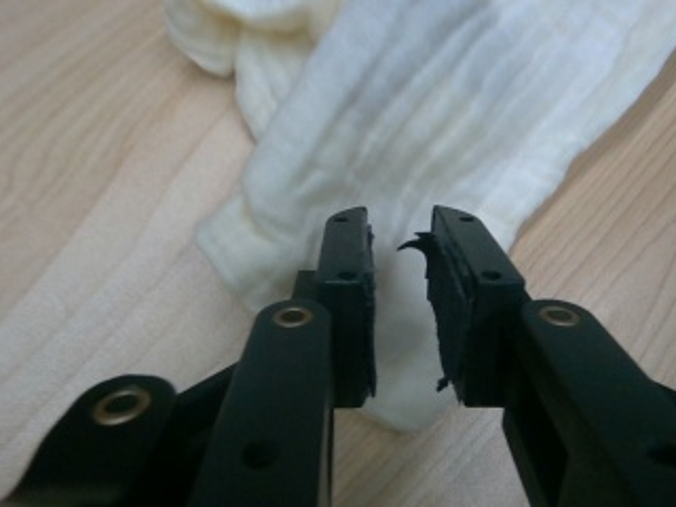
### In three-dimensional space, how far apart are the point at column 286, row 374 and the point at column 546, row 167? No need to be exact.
Around 9 cm.

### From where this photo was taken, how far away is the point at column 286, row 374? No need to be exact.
Around 6 cm.

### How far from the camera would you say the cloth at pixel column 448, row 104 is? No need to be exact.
Around 12 cm.

